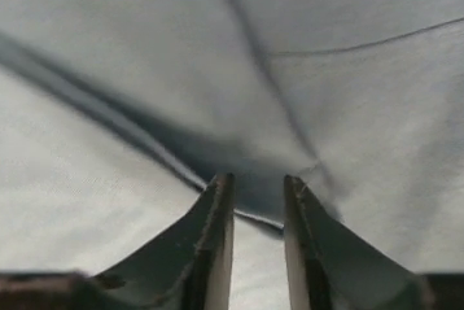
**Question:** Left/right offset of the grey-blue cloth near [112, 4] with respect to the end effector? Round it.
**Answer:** 0.04 meters left

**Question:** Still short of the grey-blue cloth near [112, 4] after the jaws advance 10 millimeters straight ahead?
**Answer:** yes

